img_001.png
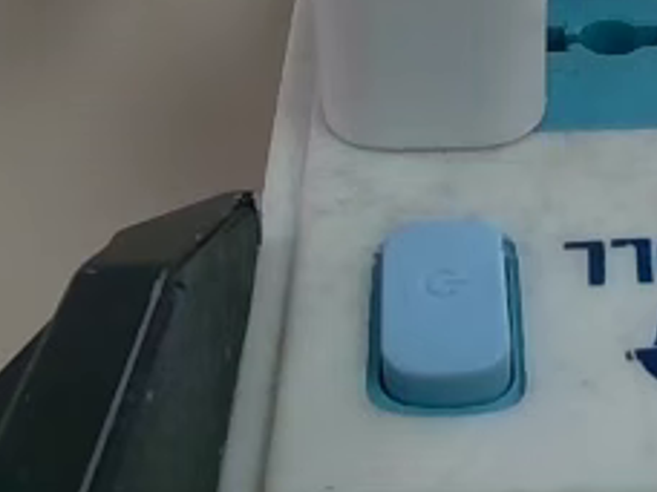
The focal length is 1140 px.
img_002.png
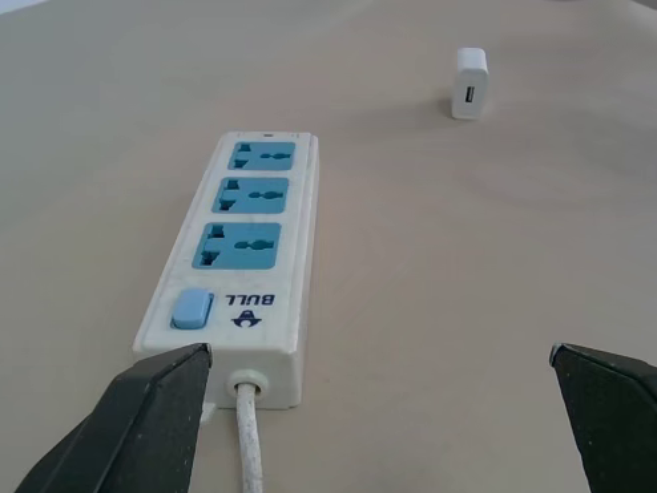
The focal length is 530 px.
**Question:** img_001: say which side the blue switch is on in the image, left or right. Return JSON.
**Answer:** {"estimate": "right"}

